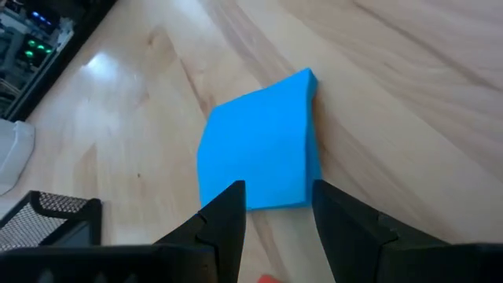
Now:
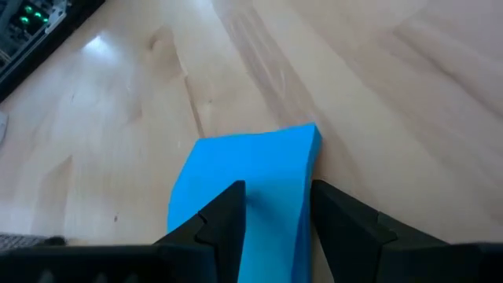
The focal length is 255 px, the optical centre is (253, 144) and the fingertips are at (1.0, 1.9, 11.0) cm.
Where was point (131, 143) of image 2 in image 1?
[143, 119]
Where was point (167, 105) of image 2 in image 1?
[168, 84]
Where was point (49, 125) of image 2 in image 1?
[72, 126]
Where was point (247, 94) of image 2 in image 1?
[229, 61]
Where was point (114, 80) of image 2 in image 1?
[122, 77]
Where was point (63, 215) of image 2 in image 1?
[96, 185]
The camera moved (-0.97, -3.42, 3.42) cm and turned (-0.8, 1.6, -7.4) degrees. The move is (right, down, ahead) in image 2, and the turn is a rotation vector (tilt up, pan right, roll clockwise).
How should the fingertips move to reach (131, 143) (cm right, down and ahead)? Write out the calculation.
Match in image 1: (143, 119)
Lens distortion: small
Without the rotation = (143, 119) rotated by (0.8, -1.6, 7.4) degrees = (139, 100)
Disparity in y = 100 - 143 = -43 px
Pixels from centre = 100 - 144 = -44 px
Depth = (focal length * move down - pixels from centre * move ahead) / disparity = (255 * (-3.42) - (-44) * 3.42) / (-43) = (-872.1 - (-150.48)) / (-43) = -721.62 / (-43) = 16.8 cm
Right of the camera = (x - centre x) * depth / focal length = (131 - 253) * 16.8 / 255 = -8.0 cm
Down from the camera = (y - centre y) * depth / focal length = (143 - 144) * 16.8 / 255 = -0.1 cm
Offset = (right, down, depth) - fingertips = (-8.0, -0.1, 16.8) - (1.0, 1.9, 11.0) = (-9.0, -2.0, 5.8) cm
Would closing now pinch that exact spot? no
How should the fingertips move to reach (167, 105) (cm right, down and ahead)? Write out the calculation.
Match in image 1: (168, 84)
Lens distortion: small
Without the rotation = (168, 84) rotated by (0.8, -1.6, 7.4) degrees = (169, 69)
Disparity in y = 69 - 105 = -36 px
Pixels from centre = 69 - 144 = -75 px
Depth = (focal length * move down - pixels from centre * move ahead) / disparity = (255 * (-3.42) - (-75) * 3.42) / (-36) = (-872.1 - (-256.5)) / (-36) = -615.6 / (-36) = 17.1 cm
Right of the camera = (x - centre x) * depth / focal length = (167 - 253) * 17.1 / 255 = -5.8 cm
Down from the camera = (y - centre y) * depth / focal length = (105 - 144) * 17.1 / 255 = -2.6 cm
Offset = (right, down, depth) - fingertips = (-5.8, -2.6, 17.1) - (1.0, 1.9, 11.0) = (-6.8, -4.5, 6.1) cm
Would closing now pinch that exact spot? no
